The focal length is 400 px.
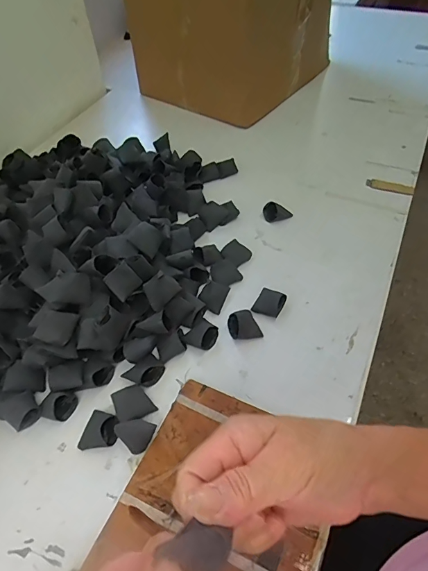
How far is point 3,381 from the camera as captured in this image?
1.490 ft

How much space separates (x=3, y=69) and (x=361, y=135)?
68.7 centimetres

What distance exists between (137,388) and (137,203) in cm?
27.9

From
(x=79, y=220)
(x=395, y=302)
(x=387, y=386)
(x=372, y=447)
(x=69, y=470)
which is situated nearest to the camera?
(x=372, y=447)

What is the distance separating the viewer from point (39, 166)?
2.178ft

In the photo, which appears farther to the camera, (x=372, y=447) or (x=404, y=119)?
(x=404, y=119)

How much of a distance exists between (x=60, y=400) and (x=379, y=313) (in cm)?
39.5

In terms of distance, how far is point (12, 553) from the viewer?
1.202 feet

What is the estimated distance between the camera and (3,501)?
39.4cm

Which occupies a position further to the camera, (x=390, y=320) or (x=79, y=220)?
(x=390, y=320)

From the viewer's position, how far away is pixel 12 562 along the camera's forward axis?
36.2cm

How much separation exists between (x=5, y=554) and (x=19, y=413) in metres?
0.12

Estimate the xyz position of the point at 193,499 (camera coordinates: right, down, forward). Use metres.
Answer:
(-0.010, 0.100, 0.188)

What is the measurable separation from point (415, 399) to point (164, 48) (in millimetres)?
1142

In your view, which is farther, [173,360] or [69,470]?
[173,360]

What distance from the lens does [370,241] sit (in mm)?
595

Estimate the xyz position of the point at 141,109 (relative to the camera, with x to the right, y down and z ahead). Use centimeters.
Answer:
(-16.5, -40.1, 93.3)

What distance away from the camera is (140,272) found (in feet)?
1.65

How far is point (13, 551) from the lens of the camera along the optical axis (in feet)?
1.21

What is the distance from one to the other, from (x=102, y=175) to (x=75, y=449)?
40.4 centimetres

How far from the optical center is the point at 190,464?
8.38 inches

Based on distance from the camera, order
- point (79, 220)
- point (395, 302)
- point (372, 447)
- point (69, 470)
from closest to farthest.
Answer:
1. point (372, 447)
2. point (69, 470)
3. point (79, 220)
4. point (395, 302)

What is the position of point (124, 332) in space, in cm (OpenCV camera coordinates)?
(-10.4, 5.5, 47.3)
